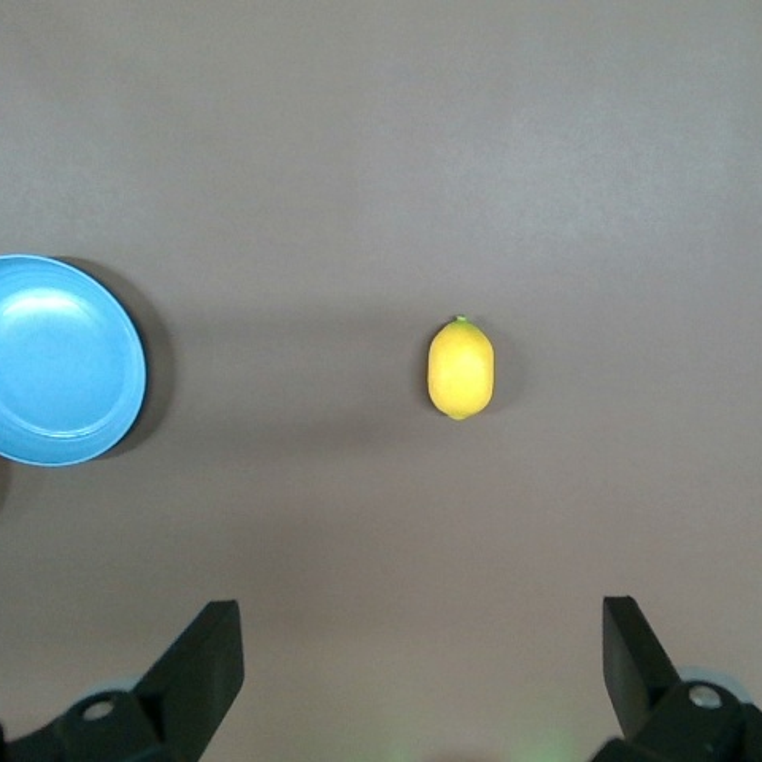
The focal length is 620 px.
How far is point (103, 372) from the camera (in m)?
0.573
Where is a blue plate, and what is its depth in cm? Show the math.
Position in the image: (50, 364)
Endpoints: (49, 259), (49, 465)
Size in pixels = 465 - 259 = 206 px
Real size ~ 19.5 cm
Depth = focal length * real size / size in pixels = 620 * 19.5 / 206 = 58.7 cm
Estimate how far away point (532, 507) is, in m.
0.616
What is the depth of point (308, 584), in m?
0.634
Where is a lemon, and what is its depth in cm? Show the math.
Position in the image: (462, 357)
Endpoints: (460, 316), (460, 418)
Size in pixels = 418 - 316 = 102 px
Real size ~ 9.0 cm
Depth = focal length * real size / size in pixels = 620 * 9.0 / 102 = 54.7 cm
